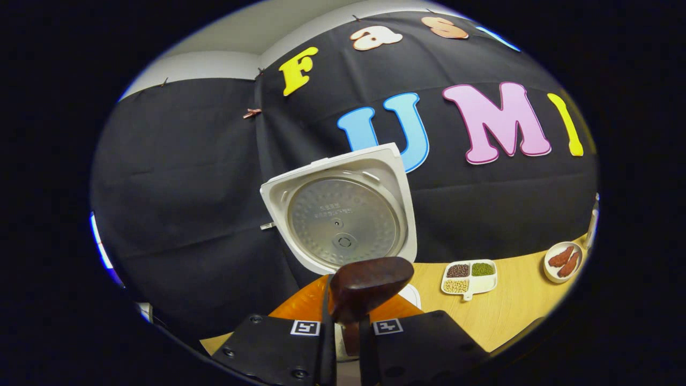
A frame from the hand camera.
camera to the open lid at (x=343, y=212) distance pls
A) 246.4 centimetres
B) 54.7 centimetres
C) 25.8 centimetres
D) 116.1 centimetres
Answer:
C
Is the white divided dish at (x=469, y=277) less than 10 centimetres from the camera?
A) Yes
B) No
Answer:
B
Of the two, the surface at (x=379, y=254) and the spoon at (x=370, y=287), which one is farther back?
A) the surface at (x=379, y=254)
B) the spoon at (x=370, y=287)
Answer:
A
